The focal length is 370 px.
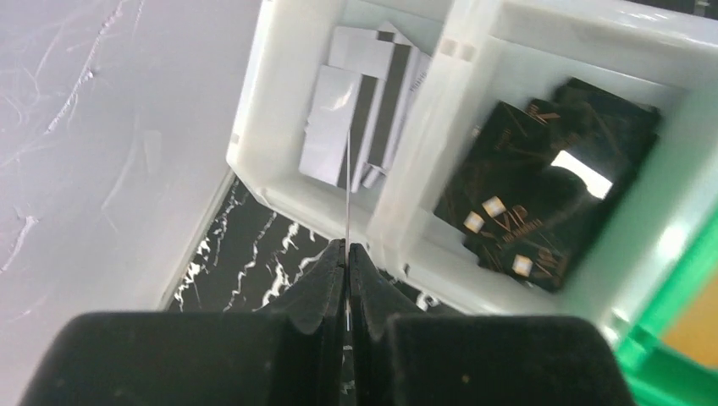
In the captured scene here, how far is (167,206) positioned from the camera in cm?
33.6

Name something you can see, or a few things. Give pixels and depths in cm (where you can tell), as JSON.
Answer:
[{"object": "thin credit card", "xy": [348, 195]}, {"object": "white bin", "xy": [254, 109], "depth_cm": 23.4}]

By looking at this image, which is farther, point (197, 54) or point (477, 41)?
point (197, 54)

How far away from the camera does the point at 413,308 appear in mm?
81

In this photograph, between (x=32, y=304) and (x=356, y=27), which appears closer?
(x=356, y=27)

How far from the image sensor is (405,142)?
19.3 centimetres

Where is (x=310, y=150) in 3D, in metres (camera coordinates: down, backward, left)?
(-0.044, -0.292, 0.033)

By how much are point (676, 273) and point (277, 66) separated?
9.26 inches

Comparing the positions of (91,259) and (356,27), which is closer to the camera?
(356,27)

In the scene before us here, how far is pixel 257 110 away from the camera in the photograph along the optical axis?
238mm

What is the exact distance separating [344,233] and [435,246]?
0.215 feet

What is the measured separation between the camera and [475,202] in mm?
241

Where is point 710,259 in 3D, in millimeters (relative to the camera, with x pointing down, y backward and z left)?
(21, -144, -142)

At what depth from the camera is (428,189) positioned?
204 mm

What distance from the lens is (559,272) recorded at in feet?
0.740

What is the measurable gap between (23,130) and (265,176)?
0.141 m

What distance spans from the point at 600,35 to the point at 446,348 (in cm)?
18.7

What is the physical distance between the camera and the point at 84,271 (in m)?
0.309
